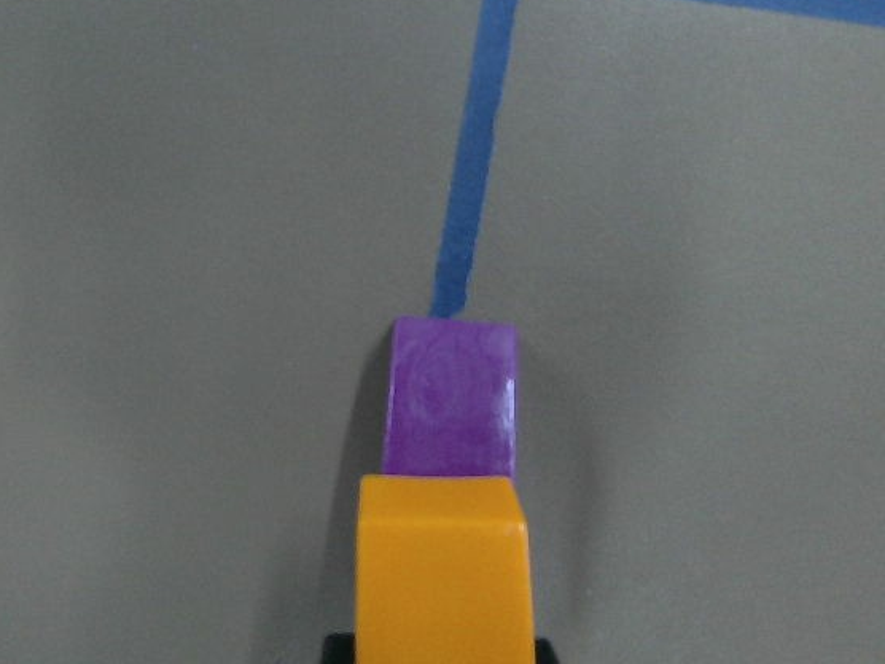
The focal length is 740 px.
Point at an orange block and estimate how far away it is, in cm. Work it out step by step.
Location: (444, 572)
Endpoints: (357, 570), (529, 570)
Size in pixels = 529 - 357 = 172 px
Actual size ≈ 3.2 cm
Depth = focal length * actual size / size in pixels = 740 * 3.2 / 172 = 13.8 cm
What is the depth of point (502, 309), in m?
0.205
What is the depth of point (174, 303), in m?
0.210
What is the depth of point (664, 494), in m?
0.201
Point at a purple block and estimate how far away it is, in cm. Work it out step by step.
Location: (451, 425)
Endpoints: (389, 395), (515, 401)
Size in pixels = sqrt((515 - 389)^2 + (401 - 395)^2) = 126 px
Actual size ≈ 3.1 cm
Depth = focal length * actual size / size in pixels = 740 * 3.1 / 126 = 18.2 cm
